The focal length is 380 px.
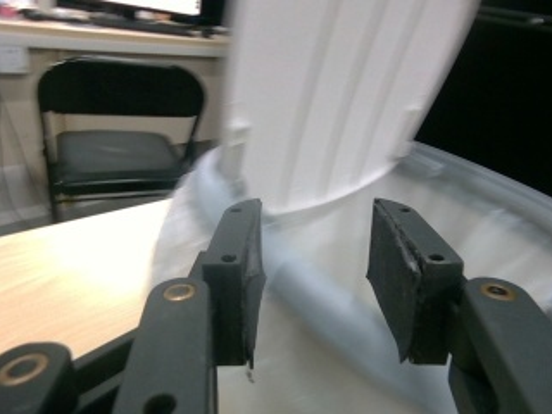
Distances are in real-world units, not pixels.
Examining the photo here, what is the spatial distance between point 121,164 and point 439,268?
47.82 inches

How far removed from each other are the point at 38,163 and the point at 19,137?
0.12 m

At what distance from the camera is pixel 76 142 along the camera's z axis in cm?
124.5

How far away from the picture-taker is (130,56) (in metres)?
1.49

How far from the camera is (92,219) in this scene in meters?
0.54

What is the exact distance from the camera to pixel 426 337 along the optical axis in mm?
78

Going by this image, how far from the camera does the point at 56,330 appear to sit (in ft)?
1.22

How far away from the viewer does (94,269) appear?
1.490ft

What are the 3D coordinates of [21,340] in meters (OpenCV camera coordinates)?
(-0.241, 0.127, 0.356)

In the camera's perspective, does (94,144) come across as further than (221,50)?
No

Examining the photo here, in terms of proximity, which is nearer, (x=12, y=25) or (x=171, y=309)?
(x=171, y=309)

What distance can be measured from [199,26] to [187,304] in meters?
2.05

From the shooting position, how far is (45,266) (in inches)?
17.50

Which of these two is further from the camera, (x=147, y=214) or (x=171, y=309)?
(x=147, y=214)

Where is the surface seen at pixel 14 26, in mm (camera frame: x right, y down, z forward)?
(-823, -568, 1182)

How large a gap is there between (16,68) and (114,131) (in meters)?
0.35

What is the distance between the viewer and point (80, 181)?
107.5cm
